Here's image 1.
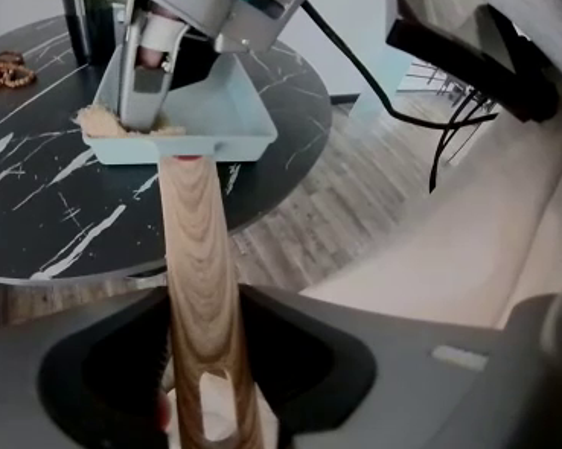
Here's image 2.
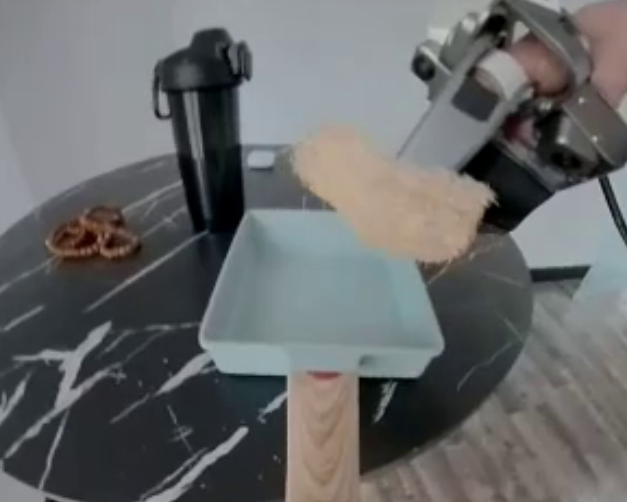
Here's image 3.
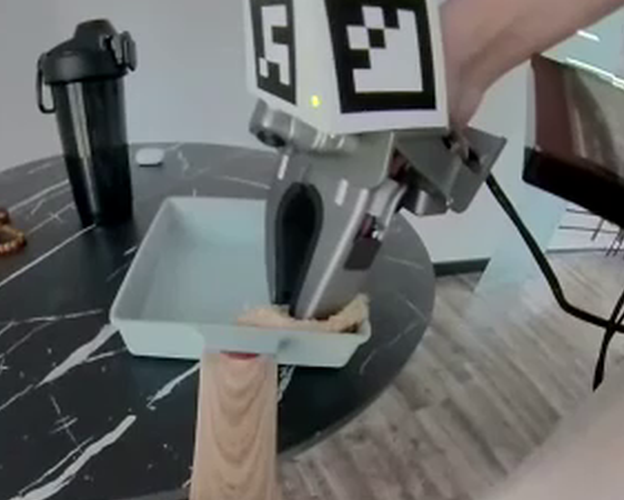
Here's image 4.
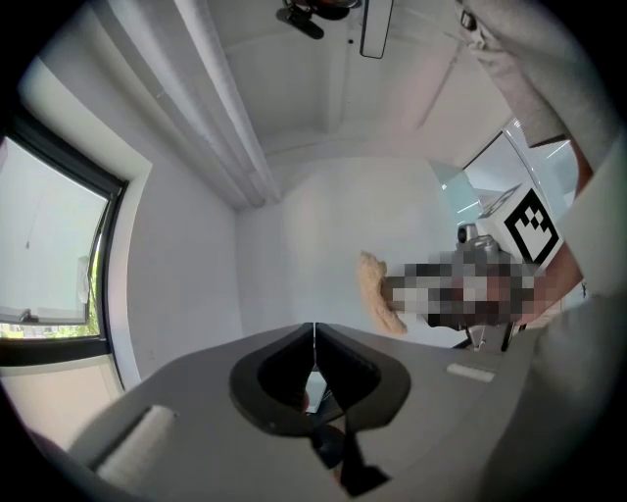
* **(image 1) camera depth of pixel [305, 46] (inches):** 43.6
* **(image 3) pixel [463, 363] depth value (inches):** 49.1
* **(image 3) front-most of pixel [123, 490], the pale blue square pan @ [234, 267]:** pixel [123, 490]
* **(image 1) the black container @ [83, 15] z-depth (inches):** 5.7
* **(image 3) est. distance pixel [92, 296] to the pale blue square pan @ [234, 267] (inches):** 5.1
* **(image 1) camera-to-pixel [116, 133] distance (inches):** 5.1
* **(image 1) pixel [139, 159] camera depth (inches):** 6.3
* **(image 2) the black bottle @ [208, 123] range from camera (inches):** 13.9
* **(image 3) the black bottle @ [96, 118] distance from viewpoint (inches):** 12.1
